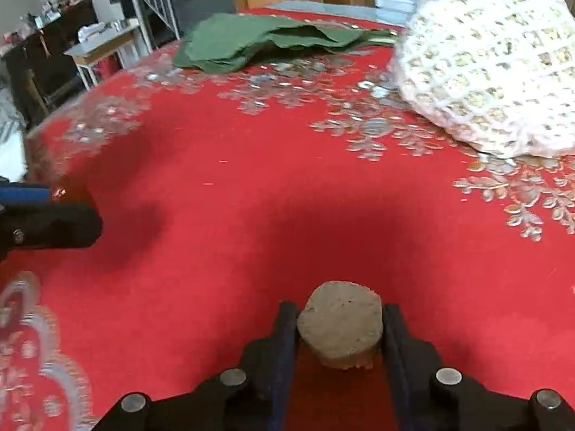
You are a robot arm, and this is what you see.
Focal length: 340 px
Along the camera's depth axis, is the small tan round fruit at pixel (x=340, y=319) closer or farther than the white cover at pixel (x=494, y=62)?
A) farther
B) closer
B)
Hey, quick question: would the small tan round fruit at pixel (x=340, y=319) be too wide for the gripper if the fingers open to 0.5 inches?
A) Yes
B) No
A)
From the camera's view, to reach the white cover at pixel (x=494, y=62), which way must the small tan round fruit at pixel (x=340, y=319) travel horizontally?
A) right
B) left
A)
